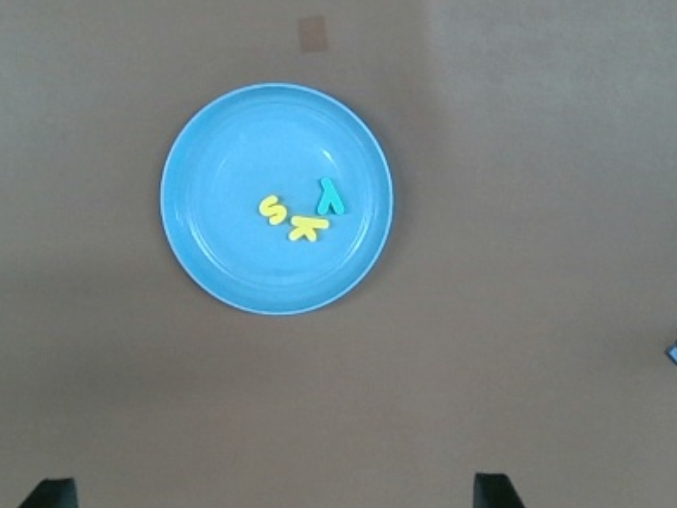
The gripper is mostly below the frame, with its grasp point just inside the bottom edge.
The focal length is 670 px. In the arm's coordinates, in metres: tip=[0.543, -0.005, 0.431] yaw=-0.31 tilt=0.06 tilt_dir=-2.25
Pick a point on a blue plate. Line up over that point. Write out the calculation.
Blue plate: pixel (268, 140)
Spot straight below the gripper: (321, 234)
Error right in the image: about -0.043 m
Error up in the image: about 0.083 m
Image right, in the arm's axes = (cos(yaw), sin(yaw)) = (cos(-0.31), sin(-0.31)) = (0.952, -0.305)
Image up, in the arm's axes = (-sin(yaw), cos(yaw)) = (0.305, 0.952)
Move = error right * image right + error up * image up = -0.043 * (0.952, -0.305) + 0.083 * (0.305, 0.952) = (-0.016, 0.092) m
Target = tip + move = (0.543, -0.005) + (-0.016, 0.092) = (0.527, 0.087) m
Length of the move = sqrt((-0.016)^2 + 0.092^2) = 0.093 m
Lined up already (within 0.02 m)? 0.093 >= 0.02, so no
